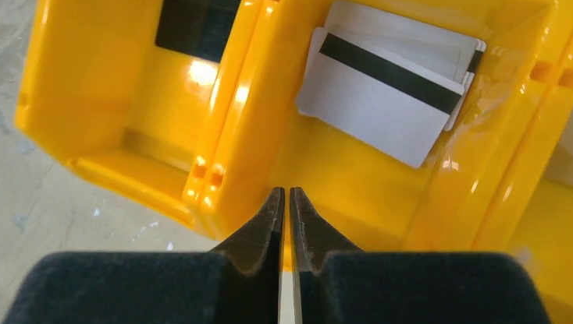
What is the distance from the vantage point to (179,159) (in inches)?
9.99

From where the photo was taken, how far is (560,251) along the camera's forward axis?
0.647 ft

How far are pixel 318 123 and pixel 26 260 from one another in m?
0.291

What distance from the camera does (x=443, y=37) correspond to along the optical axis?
0.191 m

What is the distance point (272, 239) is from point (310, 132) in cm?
14.4

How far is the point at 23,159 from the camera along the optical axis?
29.2cm

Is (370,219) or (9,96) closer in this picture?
(370,219)

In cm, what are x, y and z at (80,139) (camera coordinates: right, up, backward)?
(-13.9, 1.5, -22.9)

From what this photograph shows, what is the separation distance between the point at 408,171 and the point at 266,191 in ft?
0.311

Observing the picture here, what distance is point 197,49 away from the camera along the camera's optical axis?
9.36 inches

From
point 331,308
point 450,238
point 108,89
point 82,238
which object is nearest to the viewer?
point 331,308

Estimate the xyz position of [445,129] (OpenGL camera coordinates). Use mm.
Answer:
(93, 19, -197)

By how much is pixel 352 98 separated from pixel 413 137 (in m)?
0.043

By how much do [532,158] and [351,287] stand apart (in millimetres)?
131

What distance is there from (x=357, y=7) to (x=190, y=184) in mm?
142

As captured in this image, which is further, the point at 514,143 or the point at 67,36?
the point at 67,36

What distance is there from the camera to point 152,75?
9.86 inches

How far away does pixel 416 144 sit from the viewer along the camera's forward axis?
199 millimetres

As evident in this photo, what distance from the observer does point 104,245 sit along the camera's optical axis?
282 mm

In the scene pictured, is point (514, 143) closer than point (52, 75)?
Yes

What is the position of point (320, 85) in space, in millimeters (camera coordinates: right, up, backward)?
(21, 48, -210)

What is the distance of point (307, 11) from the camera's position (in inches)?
6.99

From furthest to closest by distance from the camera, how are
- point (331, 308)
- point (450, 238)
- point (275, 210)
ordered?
point (450, 238), point (275, 210), point (331, 308)
